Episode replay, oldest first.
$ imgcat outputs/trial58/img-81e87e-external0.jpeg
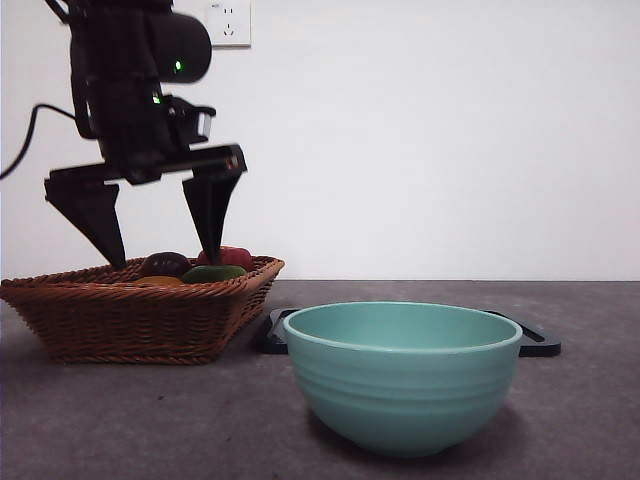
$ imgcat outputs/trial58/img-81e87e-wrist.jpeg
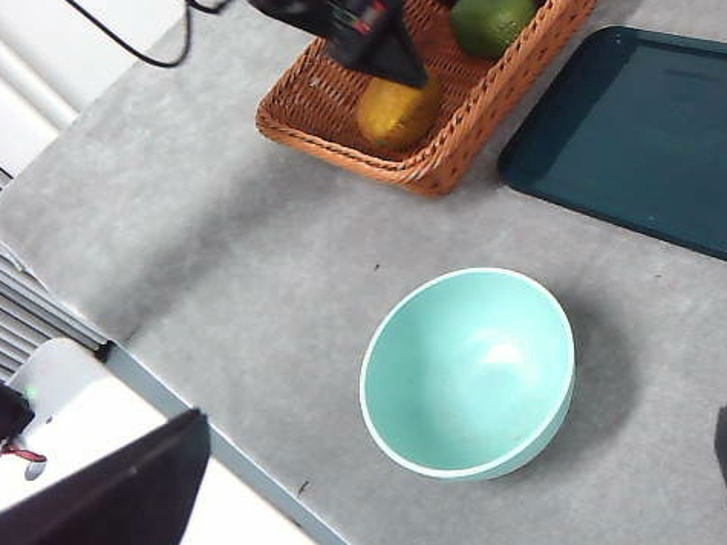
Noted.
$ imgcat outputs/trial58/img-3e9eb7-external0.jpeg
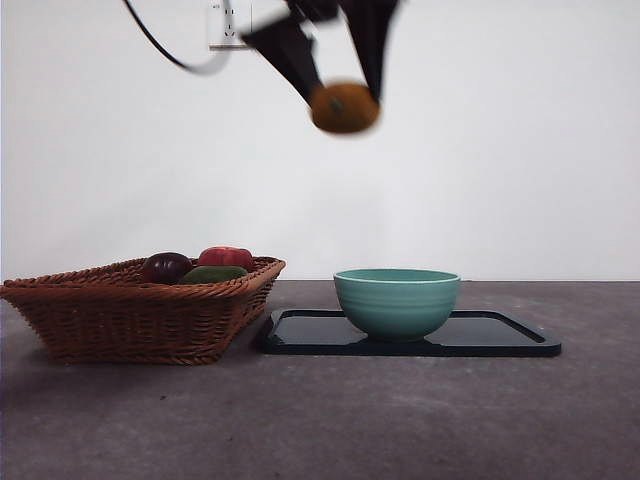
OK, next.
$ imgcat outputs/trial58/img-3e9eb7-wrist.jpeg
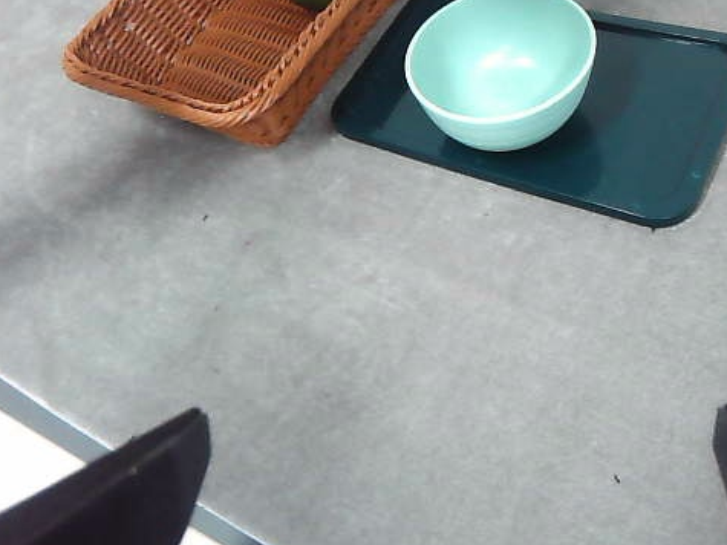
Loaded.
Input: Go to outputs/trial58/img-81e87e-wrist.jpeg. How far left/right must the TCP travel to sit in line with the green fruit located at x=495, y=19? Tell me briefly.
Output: Around 24 millimeters right.
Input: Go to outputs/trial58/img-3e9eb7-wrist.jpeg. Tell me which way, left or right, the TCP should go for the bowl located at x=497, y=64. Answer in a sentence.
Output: It's right for the bowl located at x=497, y=64.
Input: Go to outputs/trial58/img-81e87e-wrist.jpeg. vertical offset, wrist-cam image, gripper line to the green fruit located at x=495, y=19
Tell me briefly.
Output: Target offset 55 millimeters up.
